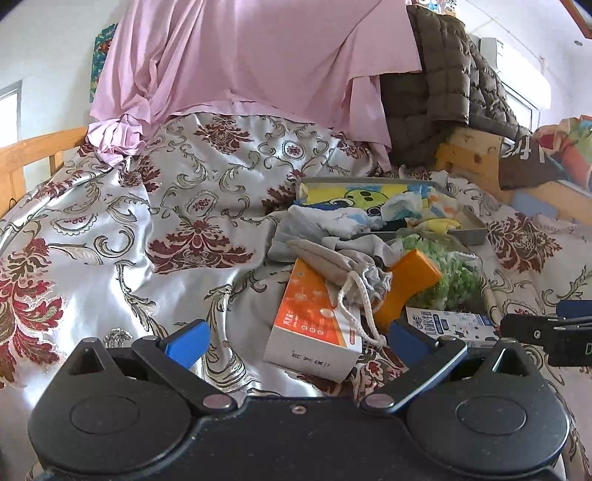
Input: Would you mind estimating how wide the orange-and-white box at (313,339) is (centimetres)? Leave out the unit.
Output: 7.2
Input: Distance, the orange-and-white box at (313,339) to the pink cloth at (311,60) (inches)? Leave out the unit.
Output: 44.0
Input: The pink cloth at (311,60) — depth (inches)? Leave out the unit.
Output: 36.5
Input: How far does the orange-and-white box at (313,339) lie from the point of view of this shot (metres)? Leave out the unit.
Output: 0.212
